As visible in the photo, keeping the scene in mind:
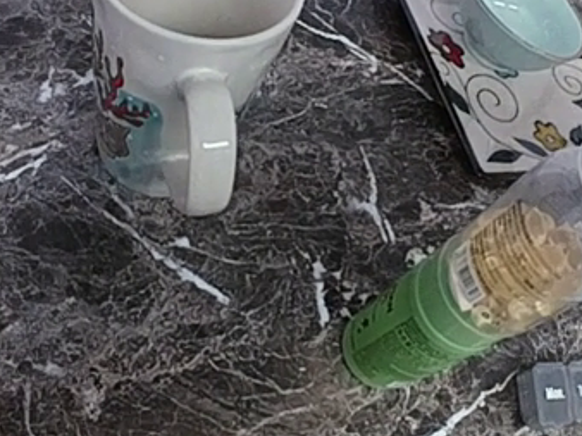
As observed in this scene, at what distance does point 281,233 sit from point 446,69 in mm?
198

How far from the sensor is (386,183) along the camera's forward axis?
382mm

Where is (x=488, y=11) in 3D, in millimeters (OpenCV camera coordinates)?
(143, -148, 393)

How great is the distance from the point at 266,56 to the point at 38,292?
0.546 ft

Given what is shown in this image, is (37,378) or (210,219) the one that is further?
(210,219)

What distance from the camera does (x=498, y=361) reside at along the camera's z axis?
0.35 meters

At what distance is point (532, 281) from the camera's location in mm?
185

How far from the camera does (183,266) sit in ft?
1.03

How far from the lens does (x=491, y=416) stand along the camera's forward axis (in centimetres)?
32.8

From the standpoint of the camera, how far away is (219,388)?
0.29 m

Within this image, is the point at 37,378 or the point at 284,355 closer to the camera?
the point at 37,378

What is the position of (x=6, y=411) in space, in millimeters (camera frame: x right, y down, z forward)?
(-136, 94, 252)

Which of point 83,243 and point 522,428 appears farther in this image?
point 522,428

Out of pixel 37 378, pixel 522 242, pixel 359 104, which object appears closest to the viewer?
pixel 522 242

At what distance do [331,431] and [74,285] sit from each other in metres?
0.15

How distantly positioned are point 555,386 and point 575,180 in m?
0.21

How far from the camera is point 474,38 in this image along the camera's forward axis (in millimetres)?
432

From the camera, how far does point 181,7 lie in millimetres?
283

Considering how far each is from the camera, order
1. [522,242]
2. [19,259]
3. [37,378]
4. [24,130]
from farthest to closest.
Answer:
[24,130] > [19,259] > [37,378] > [522,242]

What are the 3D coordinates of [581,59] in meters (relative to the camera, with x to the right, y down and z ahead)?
(0.279, -0.149, 0.505)

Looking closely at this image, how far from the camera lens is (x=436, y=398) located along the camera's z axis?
32.3 cm

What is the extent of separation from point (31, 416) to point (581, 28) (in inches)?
18.78

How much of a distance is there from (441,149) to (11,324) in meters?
0.30
